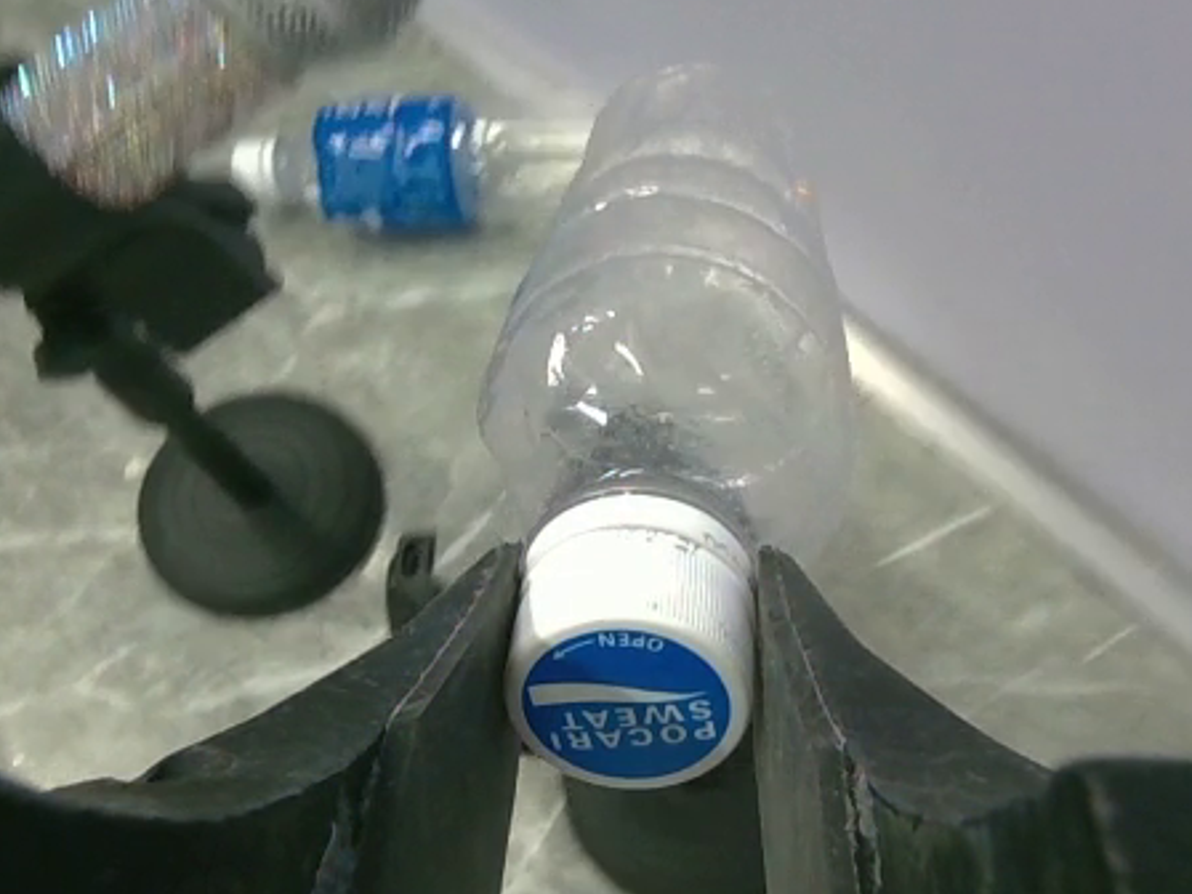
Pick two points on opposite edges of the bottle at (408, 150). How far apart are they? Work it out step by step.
Real size ≈ 6.5 cm
Edge pixels: (408, 97), (408, 230)
Size in the image = 230 - 97 = 133 px
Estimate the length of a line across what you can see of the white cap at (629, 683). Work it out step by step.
Real size ≈ 3.6 cm
Edge pixels: (616, 787), (653, 496)
Size in the image = sqrt((653 - 616)^2 + (787 - 496)^2) = 293 px
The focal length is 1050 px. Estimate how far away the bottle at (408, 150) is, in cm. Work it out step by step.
Distance = focal length * real size / size in the image = 1050 * 6.5 / 133 = 51.3 cm
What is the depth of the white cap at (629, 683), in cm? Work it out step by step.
Distance = focal length * real size / size in the image = 1050 * 3.6 / 293 = 12.9 cm
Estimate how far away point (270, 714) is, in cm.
8.8
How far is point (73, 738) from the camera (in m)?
0.44
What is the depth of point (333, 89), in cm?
58.9
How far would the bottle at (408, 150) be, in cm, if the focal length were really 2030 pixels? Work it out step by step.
Distance = focal length * real size / size in the image = 2030 * 6.5 / 133 = 99.2 cm
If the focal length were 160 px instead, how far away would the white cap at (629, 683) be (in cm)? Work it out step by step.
Distance = focal length * real size / size in the image = 160 * 3.6 / 293 = 2.0 cm
